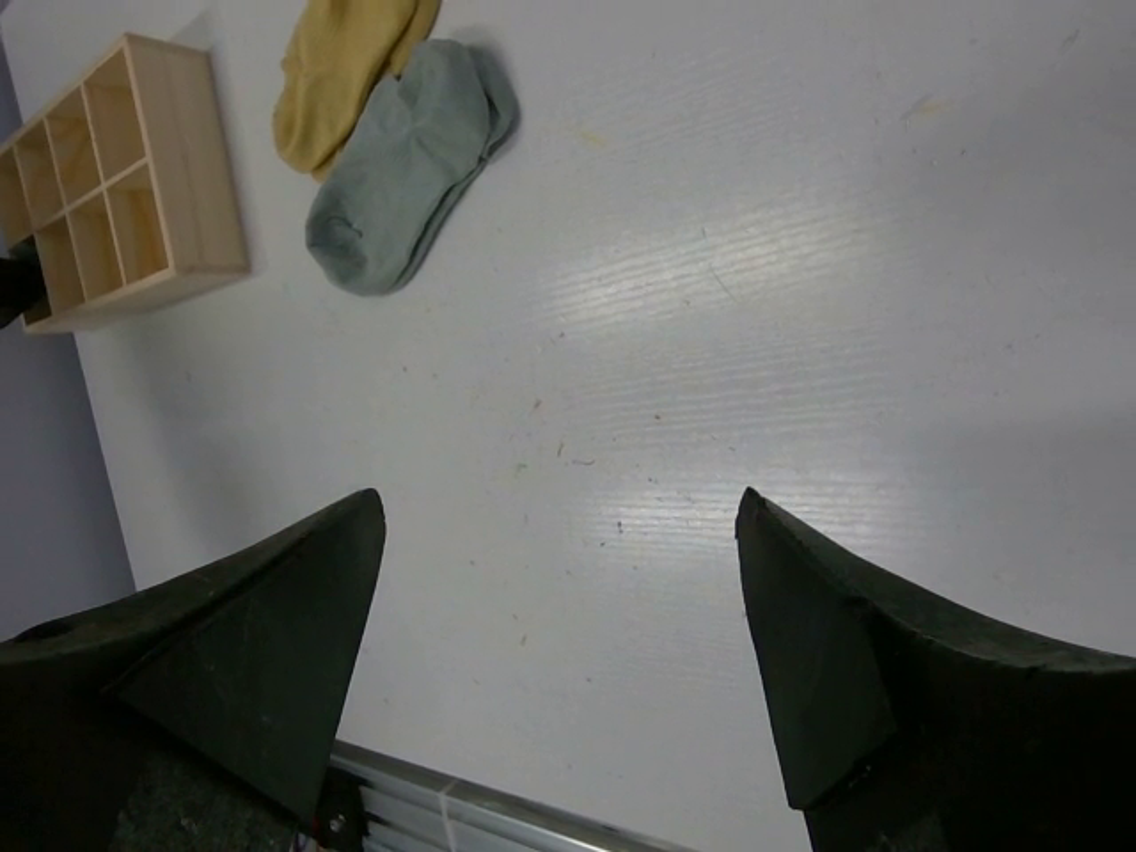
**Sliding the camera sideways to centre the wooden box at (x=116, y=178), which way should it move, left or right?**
left

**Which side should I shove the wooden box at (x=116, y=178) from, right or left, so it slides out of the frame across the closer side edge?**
right

